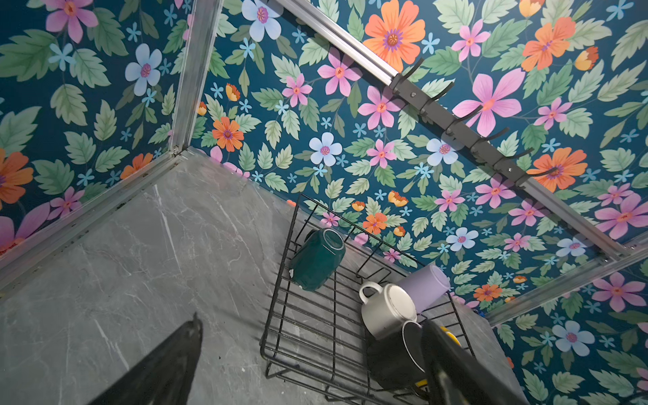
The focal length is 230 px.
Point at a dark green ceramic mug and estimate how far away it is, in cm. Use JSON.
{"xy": [316, 262], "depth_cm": 42.5}
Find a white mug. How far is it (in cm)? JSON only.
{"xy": [388, 308], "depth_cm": 43.9}
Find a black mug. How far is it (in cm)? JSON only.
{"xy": [395, 355], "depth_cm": 37.8}
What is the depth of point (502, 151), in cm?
54.3
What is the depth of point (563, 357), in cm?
65.7
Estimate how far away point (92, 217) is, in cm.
39.0
